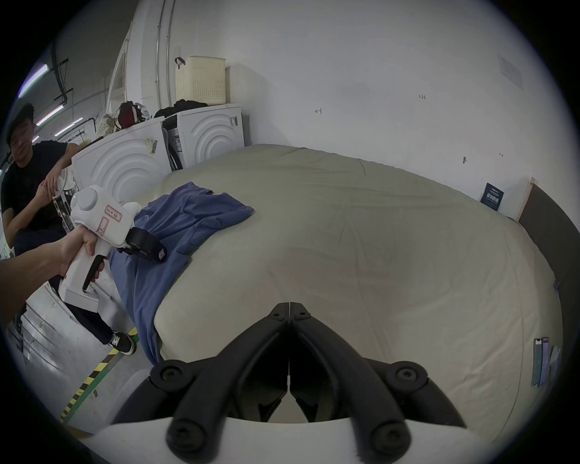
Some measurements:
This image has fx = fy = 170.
Along the camera's viewing axis, the point at [247, 111] is 1.22 m out.
The point at [358, 93] is at a depth of 0.76 m.
In this image, the depth of the point at [278, 259] is roughly 0.30 m.
